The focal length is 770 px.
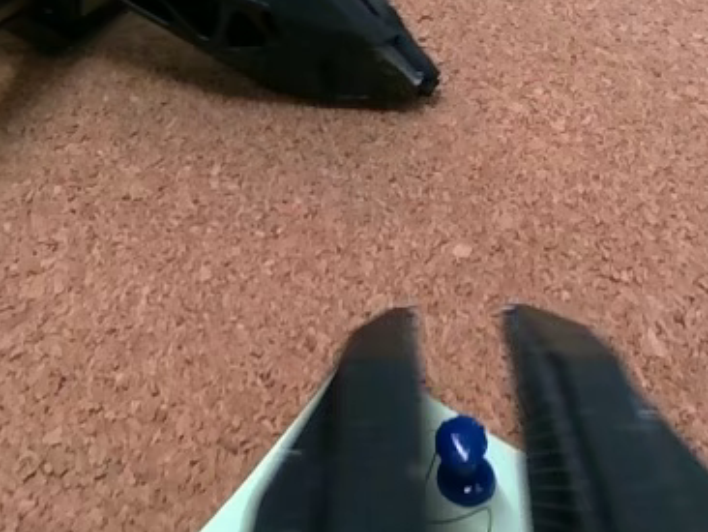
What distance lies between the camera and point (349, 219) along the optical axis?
0.455 ft

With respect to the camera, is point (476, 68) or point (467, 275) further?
point (476, 68)

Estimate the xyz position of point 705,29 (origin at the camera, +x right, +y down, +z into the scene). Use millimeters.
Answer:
(87, -58, 184)

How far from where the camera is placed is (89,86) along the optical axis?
0.542ft

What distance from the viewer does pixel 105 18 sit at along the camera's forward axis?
0.179m

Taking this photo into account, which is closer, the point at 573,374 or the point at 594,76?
the point at 573,374

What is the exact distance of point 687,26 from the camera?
18.4 cm

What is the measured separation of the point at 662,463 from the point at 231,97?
123mm

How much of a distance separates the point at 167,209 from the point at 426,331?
53mm

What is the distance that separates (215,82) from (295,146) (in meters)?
0.028

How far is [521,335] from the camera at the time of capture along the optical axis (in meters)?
0.085

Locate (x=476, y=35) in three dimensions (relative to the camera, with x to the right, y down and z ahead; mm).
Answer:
(30, -55, 181)

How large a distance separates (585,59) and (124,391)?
0.125 meters

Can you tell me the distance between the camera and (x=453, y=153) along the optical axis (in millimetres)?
151

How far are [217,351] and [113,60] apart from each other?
0.085 metres

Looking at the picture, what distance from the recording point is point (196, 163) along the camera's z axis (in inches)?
5.86

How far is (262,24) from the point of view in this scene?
0.482 ft

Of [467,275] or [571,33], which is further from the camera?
[571,33]

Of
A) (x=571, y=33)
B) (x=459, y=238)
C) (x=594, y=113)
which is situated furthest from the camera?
(x=571, y=33)

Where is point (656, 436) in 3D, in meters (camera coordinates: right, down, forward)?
(0.028, 0.016, 0.069)

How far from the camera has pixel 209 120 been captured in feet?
0.517

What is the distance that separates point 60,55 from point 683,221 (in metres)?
0.137

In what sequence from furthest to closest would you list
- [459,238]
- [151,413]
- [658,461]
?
[459,238] > [151,413] > [658,461]
